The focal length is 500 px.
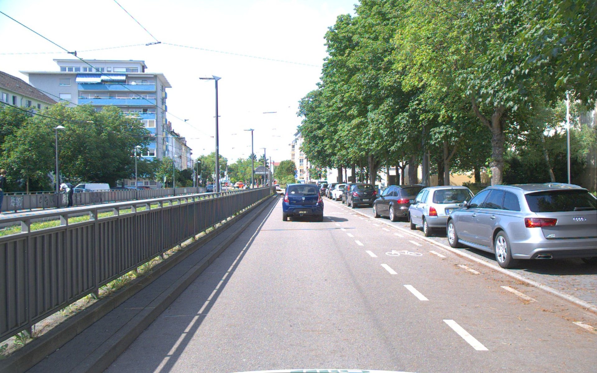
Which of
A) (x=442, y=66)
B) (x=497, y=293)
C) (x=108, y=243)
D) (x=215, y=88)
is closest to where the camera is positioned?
(x=108, y=243)

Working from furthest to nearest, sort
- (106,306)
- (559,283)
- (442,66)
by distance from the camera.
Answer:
(442,66), (559,283), (106,306)

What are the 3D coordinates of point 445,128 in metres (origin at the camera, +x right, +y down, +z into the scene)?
(6.91, -2.54, 24.45)

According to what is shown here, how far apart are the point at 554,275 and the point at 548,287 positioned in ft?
2.61

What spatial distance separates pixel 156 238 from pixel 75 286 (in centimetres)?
299

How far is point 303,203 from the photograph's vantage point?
65.0ft

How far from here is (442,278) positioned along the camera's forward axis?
27.0 feet

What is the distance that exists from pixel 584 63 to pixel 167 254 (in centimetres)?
705

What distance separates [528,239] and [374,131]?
727 inches

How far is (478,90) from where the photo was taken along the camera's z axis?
1502 centimetres

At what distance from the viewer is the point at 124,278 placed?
6304 millimetres

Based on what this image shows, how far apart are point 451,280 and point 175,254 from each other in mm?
4734

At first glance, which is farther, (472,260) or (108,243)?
(472,260)

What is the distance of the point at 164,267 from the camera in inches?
303

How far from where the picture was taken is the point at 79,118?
5631 centimetres

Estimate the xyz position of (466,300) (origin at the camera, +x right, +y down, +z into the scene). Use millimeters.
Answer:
(2166, 1474, 6657)

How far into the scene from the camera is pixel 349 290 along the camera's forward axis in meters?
7.25

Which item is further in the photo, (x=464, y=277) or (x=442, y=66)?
(x=442, y=66)

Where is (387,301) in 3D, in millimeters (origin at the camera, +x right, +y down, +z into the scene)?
(1103, 1478, 6566)

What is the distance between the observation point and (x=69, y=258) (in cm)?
478

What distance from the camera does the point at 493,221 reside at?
9757mm

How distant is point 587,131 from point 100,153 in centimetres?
5544

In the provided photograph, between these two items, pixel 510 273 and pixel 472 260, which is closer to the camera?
pixel 510 273
